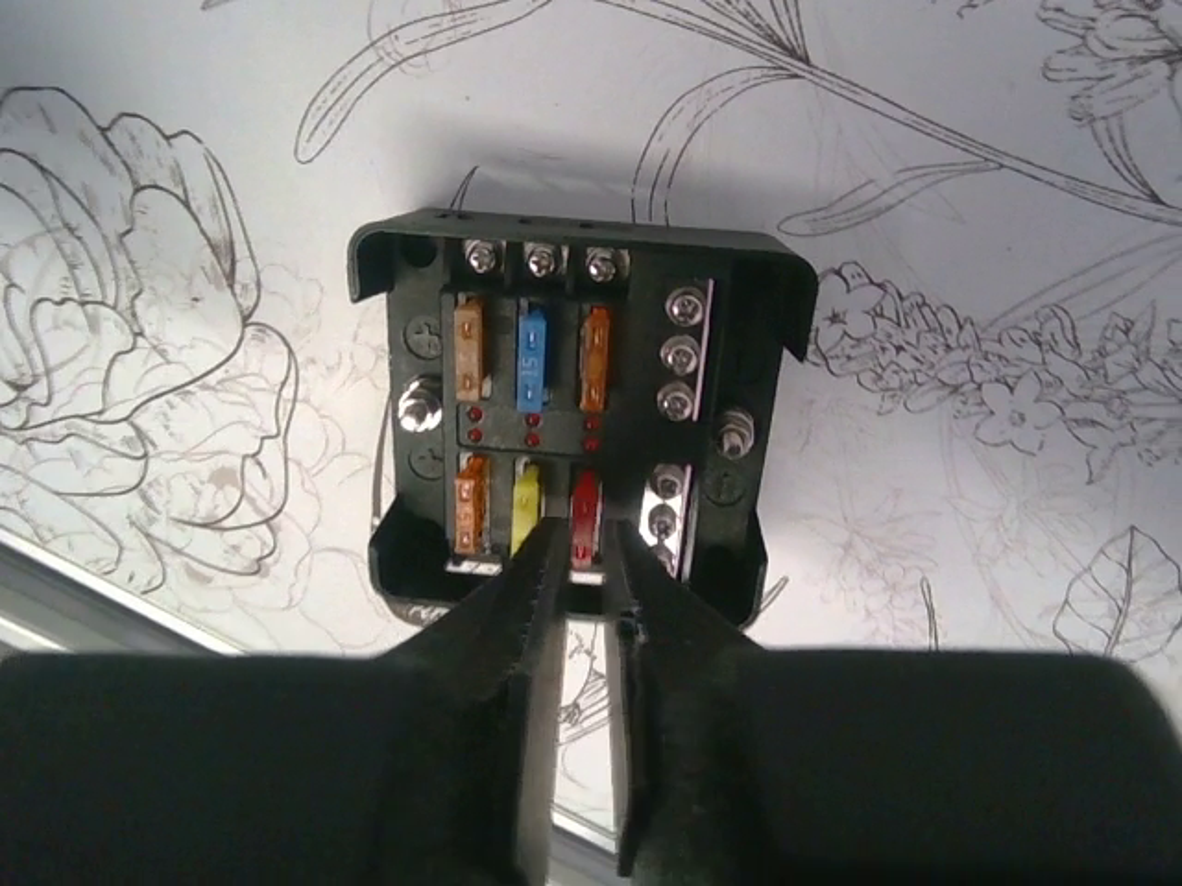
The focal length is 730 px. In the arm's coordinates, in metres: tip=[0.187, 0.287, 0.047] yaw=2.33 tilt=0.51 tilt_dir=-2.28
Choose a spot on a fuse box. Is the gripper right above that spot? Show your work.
Fuse box: pixel (584, 368)
Where the gripper would land: (573, 514)
Error right in the image ≈ 0.003 m
Error up in the image ≈ 0.032 m
Image right, in the arm's axes = (cos(yaw), sin(yaw)) = (cos(2.33), sin(2.33)) = (-0.688, 0.725)
Image up, in the arm's axes = (-sin(yaw), cos(yaw)) = (-0.725, -0.688)
Move = error right * image right + error up * image up = 0.003 * (-0.688, 0.725) + 0.032 * (-0.725, -0.688) = (-0.025, -0.020) m
Goal = tip + move = (0.187, 0.287) + (-0.025, -0.020) = (0.162, 0.267) m
Length of the move = sqrt((-0.025)^2 + (-0.020)^2) = 0.032 m
Lined up (within 0.02 m)? 0.032 >= 0.02, so no
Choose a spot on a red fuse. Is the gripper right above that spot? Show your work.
Red fuse: pixel (588, 497)
Where the gripper would land: (573, 514)
Error right in the image ≈ 0.003 m
Error up in the image ≈ 0.004 m
Image right, in the arm's axes = (cos(yaw), sin(yaw)) = (cos(2.33), sin(2.33)) = (-0.688, 0.725)
Image up, in the arm's axes = (-sin(yaw), cos(yaw)) = (-0.725, -0.688)
Move = error right * image right + error up * image up = 0.003 * (-0.688, 0.725) + 0.004 * (-0.725, -0.688) = (-0.005, -0.001) m
Goal = tip + move = (0.187, 0.287) + (-0.005, -0.001) = (0.182, 0.286) m
Length of the move = sqrt((-0.005)^2 + (-0.001)^2) = 0.005 m
Lined up (within 0.02 m)? 0.005 < 0.02, so yes
